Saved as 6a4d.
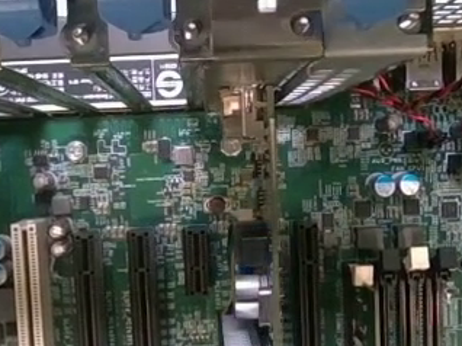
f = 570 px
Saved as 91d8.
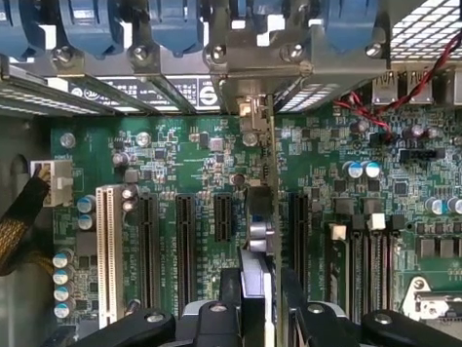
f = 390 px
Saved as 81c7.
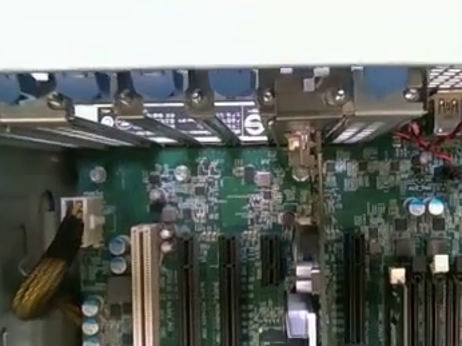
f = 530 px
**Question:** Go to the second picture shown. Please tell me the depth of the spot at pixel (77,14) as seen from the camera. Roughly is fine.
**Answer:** 0.08 m

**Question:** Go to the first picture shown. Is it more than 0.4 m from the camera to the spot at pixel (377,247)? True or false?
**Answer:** False

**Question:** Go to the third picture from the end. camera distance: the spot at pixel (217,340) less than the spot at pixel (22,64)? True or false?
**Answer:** False

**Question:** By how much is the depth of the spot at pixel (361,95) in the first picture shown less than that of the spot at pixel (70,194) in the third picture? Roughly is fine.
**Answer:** 0.05 m

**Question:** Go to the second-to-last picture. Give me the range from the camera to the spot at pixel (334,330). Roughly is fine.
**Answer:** 0.09 m

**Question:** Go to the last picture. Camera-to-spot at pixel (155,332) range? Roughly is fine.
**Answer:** 0.26 m

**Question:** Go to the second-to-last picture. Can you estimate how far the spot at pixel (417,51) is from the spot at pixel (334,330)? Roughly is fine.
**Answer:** 0.11 m

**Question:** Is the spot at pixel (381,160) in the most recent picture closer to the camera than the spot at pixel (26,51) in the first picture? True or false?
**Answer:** False

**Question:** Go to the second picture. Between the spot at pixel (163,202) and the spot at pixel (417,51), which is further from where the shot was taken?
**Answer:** The spot at pixel (163,202)

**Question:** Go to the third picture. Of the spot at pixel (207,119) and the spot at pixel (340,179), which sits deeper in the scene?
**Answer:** The spot at pixel (340,179)

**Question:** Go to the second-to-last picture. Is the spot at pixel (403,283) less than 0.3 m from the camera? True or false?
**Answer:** True

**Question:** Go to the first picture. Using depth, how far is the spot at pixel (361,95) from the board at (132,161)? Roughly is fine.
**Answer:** 0.09 m

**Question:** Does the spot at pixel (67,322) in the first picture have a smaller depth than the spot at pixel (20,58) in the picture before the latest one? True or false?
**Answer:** False

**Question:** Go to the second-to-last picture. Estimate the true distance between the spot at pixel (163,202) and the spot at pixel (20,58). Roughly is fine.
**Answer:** 0.13 m

